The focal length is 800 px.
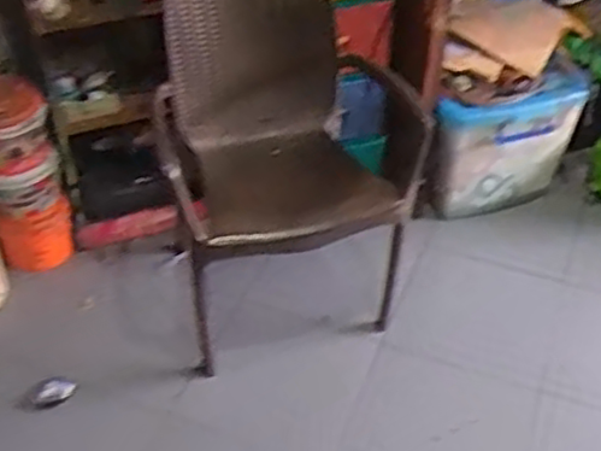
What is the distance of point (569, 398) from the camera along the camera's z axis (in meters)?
1.94

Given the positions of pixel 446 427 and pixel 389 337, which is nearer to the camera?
pixel 446 427

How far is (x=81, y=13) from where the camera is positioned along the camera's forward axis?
72.81 inches

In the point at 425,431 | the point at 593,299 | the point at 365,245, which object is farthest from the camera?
the point at 593,299

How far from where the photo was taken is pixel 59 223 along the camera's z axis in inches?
81.55

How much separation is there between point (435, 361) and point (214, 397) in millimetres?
547

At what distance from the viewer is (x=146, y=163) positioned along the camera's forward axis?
205.5 centimetres

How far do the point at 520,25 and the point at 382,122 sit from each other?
1.487 feet

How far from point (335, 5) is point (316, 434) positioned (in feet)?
3.21

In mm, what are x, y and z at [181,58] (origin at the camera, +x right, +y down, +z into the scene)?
(-279, -389, 1867)

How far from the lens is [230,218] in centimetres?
202.9

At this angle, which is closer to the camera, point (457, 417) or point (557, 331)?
point (457, 417)

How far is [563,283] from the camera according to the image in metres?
2.21

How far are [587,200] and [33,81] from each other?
157.3 cm

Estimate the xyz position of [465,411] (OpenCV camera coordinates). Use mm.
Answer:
(380, 429, 1826)

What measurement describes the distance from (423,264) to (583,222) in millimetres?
512

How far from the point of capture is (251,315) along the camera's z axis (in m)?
2.01

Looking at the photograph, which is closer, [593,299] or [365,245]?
[365,245]

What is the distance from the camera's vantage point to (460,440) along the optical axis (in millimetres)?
1765

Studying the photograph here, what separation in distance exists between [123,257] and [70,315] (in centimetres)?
24.2

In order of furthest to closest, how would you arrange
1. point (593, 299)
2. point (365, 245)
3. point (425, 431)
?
point (593, 299) → point (365, 245) → point (425, 431)

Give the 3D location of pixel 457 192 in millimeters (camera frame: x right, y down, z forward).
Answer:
(446, -94, 2271)

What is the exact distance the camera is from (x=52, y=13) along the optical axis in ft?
6.00
